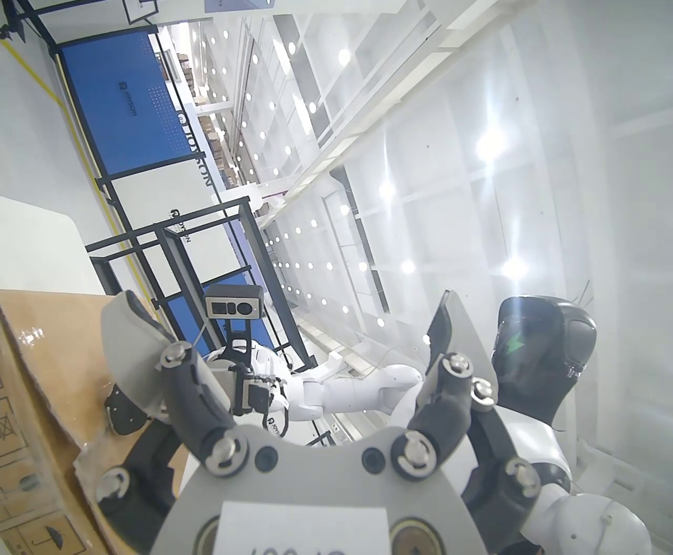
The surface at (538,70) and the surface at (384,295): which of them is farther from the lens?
The surface at (384,295).
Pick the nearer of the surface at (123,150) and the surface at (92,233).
The surface at (92,233).
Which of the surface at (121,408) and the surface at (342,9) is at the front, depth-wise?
The surface at (121,408).
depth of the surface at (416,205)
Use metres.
4.96 m.
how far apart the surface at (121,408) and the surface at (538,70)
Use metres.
5.85 m.
